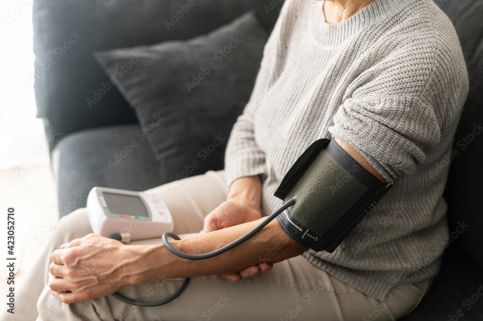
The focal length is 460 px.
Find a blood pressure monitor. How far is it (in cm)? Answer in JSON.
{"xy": [127, 213], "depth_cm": 72.5}
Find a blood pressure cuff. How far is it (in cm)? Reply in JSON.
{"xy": [327, 196], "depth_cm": 60.4}
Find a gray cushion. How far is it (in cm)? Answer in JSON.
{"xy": [190, 91], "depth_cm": 104.4}
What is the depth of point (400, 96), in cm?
57.2
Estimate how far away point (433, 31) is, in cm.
59.6
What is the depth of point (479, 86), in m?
0.711
